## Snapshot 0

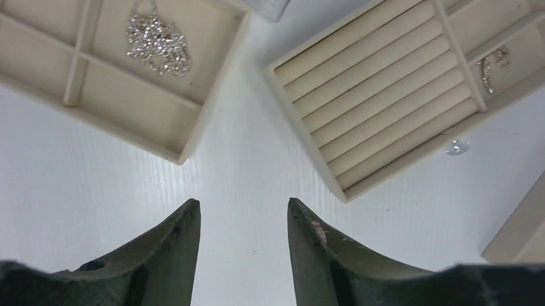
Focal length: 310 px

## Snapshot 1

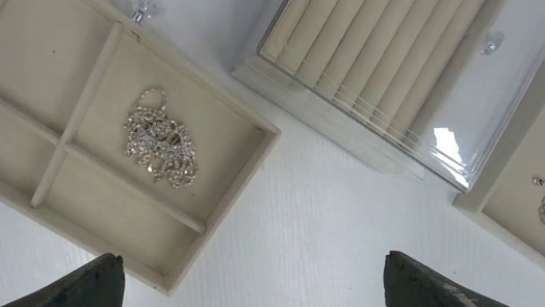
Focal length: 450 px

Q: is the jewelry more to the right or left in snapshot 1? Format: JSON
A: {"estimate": "left"}
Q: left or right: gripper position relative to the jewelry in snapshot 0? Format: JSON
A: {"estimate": "right"}
